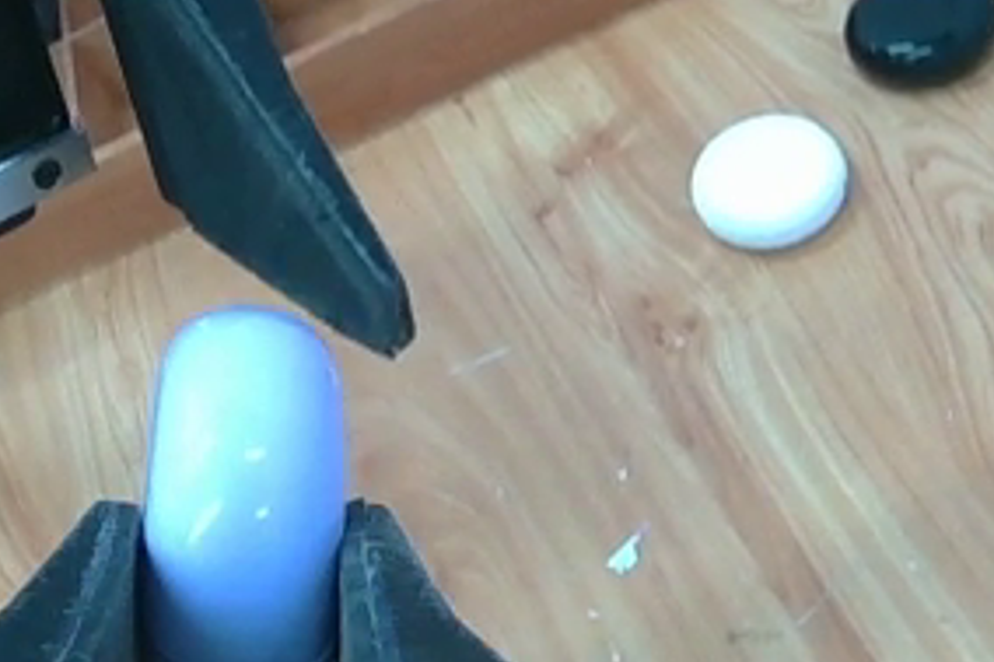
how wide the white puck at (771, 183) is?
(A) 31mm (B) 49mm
(B)
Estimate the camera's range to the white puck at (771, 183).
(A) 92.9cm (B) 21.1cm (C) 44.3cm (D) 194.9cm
(C)
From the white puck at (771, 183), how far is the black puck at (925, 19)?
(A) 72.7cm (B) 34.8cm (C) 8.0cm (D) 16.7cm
(C)
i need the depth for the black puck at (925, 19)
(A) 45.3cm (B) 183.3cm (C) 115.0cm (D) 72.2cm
(A)
